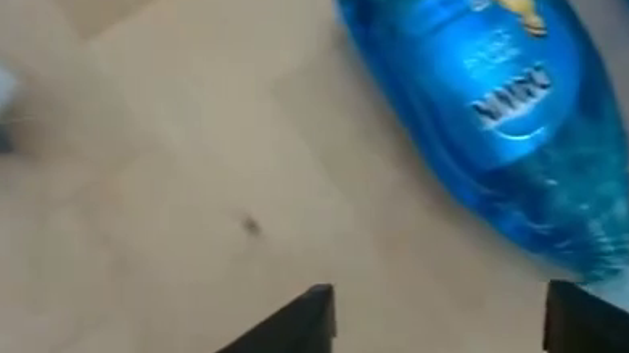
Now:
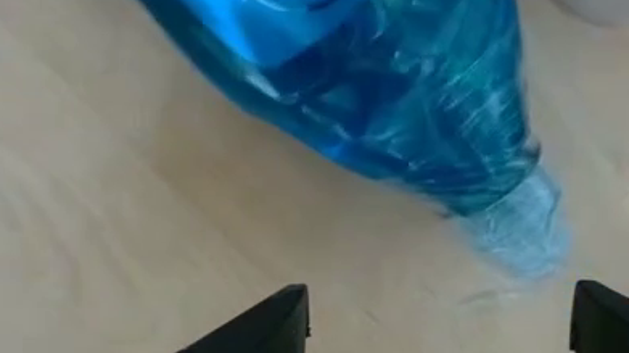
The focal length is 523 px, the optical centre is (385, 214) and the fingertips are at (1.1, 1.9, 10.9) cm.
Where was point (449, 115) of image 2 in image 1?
[590, 210]
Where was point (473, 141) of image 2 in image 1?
[604, 227]
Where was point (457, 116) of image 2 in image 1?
[595, 212]
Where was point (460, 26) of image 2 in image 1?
[600, 159]
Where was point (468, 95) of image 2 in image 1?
[603, 200]
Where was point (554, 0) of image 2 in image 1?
out of view
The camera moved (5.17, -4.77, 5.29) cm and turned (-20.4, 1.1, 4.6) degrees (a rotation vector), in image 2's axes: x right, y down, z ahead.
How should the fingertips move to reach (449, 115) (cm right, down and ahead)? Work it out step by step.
Match in image 1: (590, 210)
Lens distortion: small
Without the rotation = (590, 210) rotated by (20.4, -1.1, -4.6) degrees = (585, -2)
Parallax in x = 585 − 449 = 136 px
Pixels from centre = 585 − 385 = 200 px
Depth = (focal length × move right − pixels from centre × move ahead) / parallax = (523 × 5.17 − 200 × 5.29) / 136 = (2703.91 − 1058) / 136 = 1645.91 / 136 = 12.1 cm
Right of the camera = (x − centre x) × depth / focal length = (449 − 385) × 12.1 / 523 = 1.5 cm
Down from the camera = (y − centre y) × depth / focal length = (115 − 214) × 12.1 / 523 = -2.3 cm
From the fingertips = (right, down, depth) − fingertips = (1.5, -2.3, 12.1) − (1.1, 1.9, 10.9) = (0.4, -4.2, 1.2) cm
If I closed now, would that point be between the fingertips? no
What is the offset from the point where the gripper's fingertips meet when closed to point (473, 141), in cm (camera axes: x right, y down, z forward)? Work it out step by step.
Match in image 1: (604, 227)
Lens distortion: small
Without the rotation = (604, 227) rotated by (20.4, -1.1, -4.6) degrees = (598, 16)
Parallax in x = 598 − 473 = 125 px
Pixels from centre = 598 − 385 = 213 px
Depth = (focal length × move right − pixels from centre × move ahead) / parallax = (523 × 5.17 − 213 × 5.29) / 125 = (2703.91 − 1126.77) / 125 = 1577.14 / 125 = 12.6 cm
Right of the camera = (x − centre x) × depth / focal length = (473 − 385) × 12.6 / 523 = 2.1 cm
Down from the camera = (y − centre y) × depth / focal length = (141 − 214) × 12.6 / 523 = -1.8 cm
From the fingertips = (right, down, depth) − fingertips = (2.1, -1.8, 12.6) − (1.1, 1.9, 10.9) = (1.0, -3.7, 1.7) cm
If I closed now, would that point be between the fingertips? no
